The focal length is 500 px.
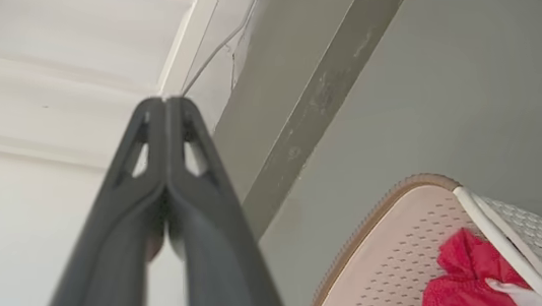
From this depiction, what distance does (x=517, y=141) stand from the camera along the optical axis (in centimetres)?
55.6

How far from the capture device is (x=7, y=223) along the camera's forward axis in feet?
3.045

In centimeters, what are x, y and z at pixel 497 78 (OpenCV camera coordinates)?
(23.2, -8.0, 57.9)

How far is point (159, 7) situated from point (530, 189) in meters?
0.607

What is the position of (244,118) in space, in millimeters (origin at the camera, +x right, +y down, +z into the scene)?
(-47, -60, 903)

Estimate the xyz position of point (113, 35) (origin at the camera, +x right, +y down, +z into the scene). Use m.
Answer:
(-0.289, -0.216, 0.882)

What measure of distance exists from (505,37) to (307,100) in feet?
1.130

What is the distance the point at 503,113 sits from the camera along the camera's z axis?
571mm

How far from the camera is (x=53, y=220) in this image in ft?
3.200

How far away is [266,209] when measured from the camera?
0.951 m

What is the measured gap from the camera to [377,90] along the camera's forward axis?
2.398 feet

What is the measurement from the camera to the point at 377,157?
72.2cm

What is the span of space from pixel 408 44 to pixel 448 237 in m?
0.263

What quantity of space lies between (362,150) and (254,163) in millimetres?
245

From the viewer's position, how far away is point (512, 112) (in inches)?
22.19

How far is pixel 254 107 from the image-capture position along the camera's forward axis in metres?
0.876

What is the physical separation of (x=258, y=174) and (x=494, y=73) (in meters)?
0.471
